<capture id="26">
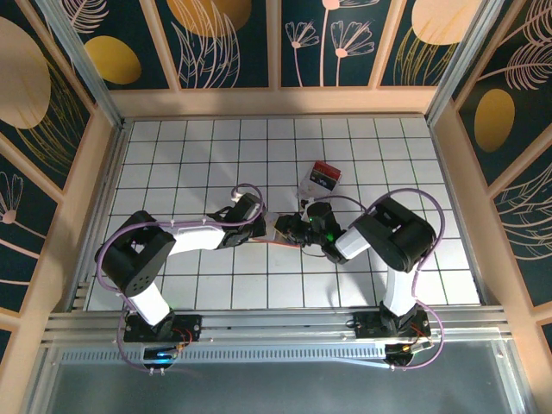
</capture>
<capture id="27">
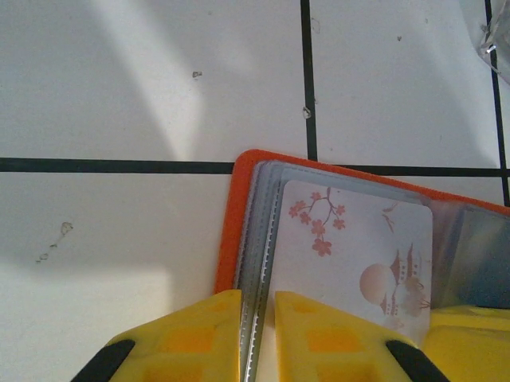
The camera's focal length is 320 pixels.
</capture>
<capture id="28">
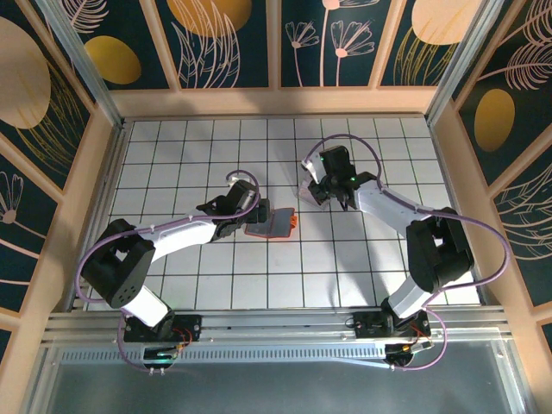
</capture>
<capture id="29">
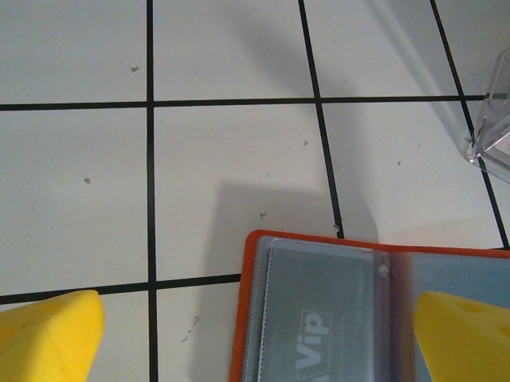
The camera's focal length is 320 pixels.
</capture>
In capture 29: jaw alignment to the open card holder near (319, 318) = 1.2 in right; 1.9 in down.
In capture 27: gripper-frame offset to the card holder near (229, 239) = 0.4 in left; 0.5 in up; 0.6 in forward.
